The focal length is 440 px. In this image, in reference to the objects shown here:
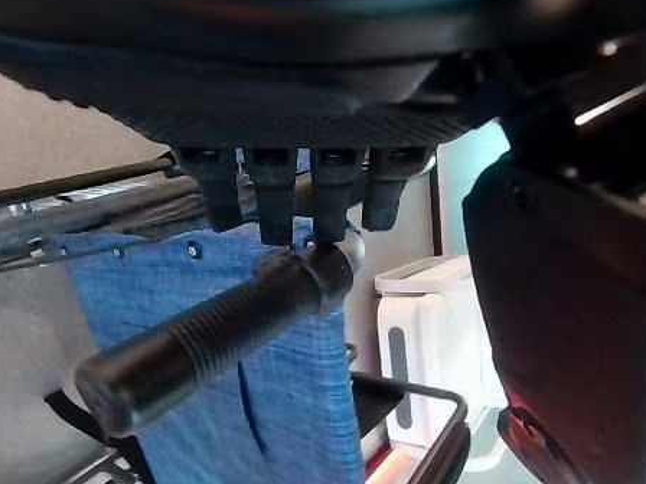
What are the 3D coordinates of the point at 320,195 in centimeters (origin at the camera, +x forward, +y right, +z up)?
(13.7, -0.1, 1.4)

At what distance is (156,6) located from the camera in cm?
4.7

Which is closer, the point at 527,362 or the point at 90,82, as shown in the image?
the point at 90,82

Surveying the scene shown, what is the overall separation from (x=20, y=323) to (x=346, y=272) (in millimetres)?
783

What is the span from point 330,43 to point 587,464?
8.3 cm

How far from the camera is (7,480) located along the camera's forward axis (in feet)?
2.260

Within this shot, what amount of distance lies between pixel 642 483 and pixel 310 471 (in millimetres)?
277

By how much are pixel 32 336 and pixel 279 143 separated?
0.851 meters

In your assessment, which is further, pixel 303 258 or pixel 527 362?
pixel 303 258

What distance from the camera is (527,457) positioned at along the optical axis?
95 mm

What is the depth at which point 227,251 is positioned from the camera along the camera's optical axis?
310 millimetres

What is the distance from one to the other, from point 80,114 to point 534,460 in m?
0.920

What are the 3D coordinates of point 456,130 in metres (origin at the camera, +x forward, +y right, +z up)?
(0.071, 0.021, 0.017)

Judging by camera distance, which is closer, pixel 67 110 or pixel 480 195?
pixel 480 195

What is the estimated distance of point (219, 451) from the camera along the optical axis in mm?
386

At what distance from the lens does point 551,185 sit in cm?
6.0

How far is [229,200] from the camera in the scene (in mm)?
135

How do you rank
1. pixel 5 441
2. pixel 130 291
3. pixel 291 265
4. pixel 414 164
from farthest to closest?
pixel 5 441
pixel 130 291
pixel 291 265
pixel 414 164

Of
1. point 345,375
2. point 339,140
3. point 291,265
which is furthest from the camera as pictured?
point 345,375

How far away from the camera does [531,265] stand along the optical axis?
68 mm

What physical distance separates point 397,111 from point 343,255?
107 millimetres

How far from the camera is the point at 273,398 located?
0.306 m

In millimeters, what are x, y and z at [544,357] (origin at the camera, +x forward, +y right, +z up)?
(76, 39, -21)
